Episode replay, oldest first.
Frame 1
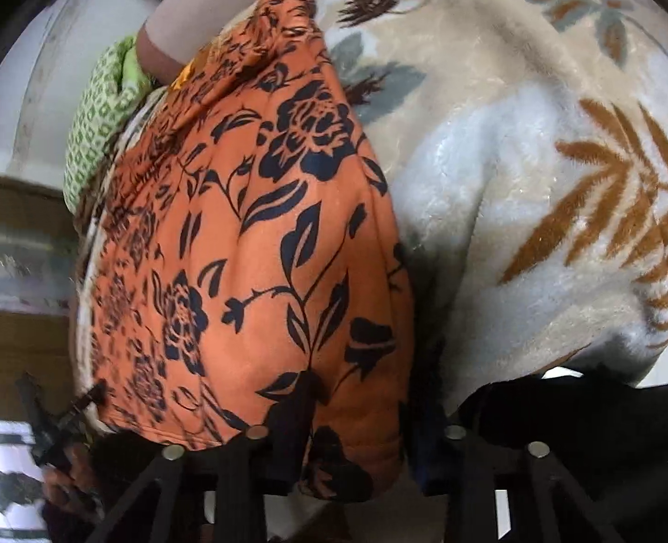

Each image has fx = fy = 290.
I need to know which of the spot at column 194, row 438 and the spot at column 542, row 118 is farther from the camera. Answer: The spot at column 194, row 438.
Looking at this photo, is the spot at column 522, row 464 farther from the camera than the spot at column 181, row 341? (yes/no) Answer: No.
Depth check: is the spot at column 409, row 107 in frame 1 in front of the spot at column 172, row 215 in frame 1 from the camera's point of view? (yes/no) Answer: Yes.
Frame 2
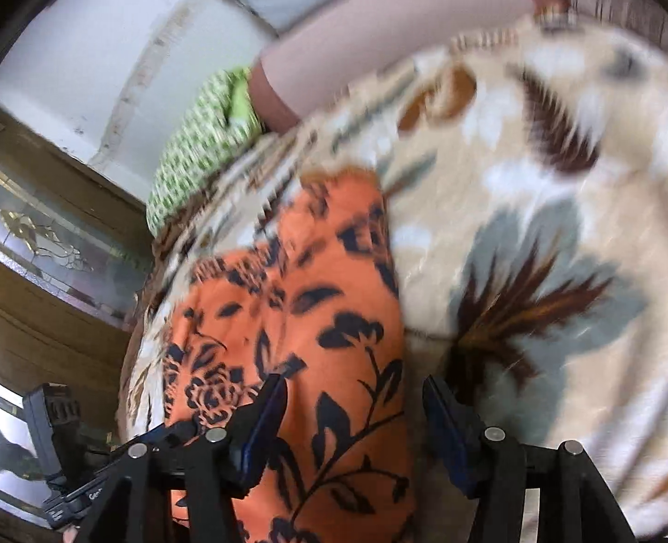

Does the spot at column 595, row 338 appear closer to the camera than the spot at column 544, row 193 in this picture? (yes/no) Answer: Yes.
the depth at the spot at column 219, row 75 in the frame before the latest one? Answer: 238 millimetres.
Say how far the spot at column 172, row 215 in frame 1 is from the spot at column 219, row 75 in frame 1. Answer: 171 millimetres.
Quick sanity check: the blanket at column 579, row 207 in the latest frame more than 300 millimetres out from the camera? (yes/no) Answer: No.
